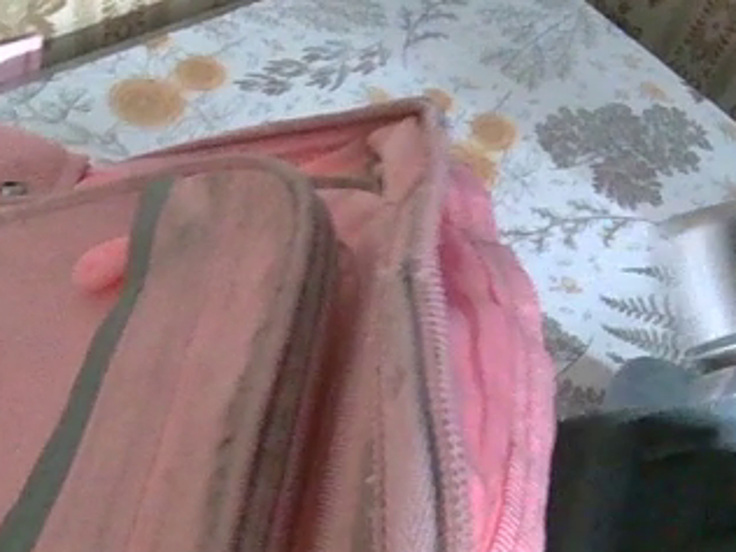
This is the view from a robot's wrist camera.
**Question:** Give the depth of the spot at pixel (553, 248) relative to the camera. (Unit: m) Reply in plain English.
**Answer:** 0.513 meters.

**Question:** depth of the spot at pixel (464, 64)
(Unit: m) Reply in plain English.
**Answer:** About 0.598 meters.

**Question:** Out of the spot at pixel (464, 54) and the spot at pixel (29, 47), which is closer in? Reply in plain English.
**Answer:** the spot at pixel (29, 47)

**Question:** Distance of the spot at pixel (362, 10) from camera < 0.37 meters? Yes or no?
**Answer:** No

